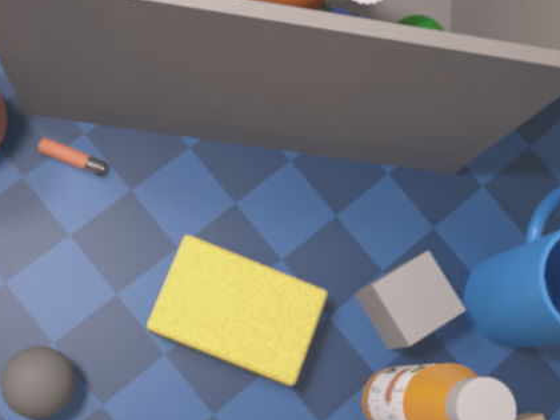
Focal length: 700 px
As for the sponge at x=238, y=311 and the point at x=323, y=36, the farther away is the sponge at x=238, y=311.
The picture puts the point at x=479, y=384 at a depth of 333 mm.
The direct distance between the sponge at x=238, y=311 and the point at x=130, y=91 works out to 148 mm.
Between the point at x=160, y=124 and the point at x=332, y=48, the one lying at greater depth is the point at x=160, y=124.
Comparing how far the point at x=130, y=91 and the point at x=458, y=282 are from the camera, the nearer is the point at x=130, y=91.
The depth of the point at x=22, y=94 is 436 mm.
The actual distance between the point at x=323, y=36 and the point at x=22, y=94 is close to 207 mm.
